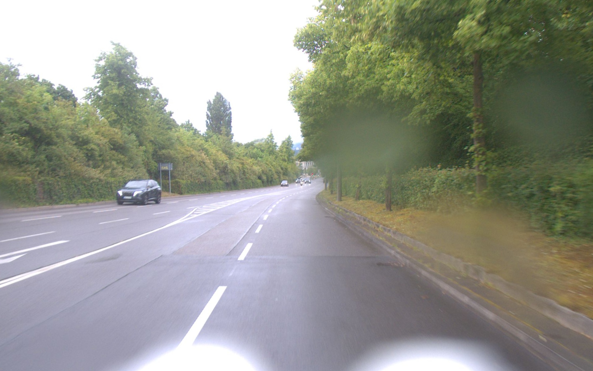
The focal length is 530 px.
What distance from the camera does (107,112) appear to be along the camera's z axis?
48331 mm

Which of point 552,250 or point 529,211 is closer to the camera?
point 552,250

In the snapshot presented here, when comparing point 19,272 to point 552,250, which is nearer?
point 552,250

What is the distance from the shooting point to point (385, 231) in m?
15.1

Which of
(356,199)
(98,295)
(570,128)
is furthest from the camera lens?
(356,199)

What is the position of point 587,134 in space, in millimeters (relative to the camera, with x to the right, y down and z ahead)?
(7931, -1310, 14286)

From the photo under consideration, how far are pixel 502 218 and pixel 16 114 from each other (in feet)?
91.9

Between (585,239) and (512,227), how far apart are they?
9.64 feet

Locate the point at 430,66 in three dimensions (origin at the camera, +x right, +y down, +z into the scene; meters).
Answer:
(2.30, -1.95, 9.07)

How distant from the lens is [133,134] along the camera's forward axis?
51602 millimetres

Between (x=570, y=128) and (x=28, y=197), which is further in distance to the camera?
(x=28, y=197)

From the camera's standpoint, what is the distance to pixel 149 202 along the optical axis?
35440 millimetres

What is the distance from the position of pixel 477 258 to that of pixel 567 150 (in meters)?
8.85

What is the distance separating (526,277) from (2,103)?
1189 inches

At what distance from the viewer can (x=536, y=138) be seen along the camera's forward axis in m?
18.3

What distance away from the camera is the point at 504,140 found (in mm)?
21117

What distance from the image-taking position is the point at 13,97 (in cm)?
3244

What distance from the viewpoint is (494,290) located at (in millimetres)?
7022

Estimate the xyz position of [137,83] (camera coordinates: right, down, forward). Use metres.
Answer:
(-14.78, -9.04, 49.57)

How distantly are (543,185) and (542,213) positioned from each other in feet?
1.50

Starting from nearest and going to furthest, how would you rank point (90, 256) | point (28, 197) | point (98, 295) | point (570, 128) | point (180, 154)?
point (98, 295) → point (90, 256) → point (570, 128) → point (28, 197) → point (180, 154)

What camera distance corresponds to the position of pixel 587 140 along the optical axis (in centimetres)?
1428

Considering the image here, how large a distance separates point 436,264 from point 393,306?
106 inches
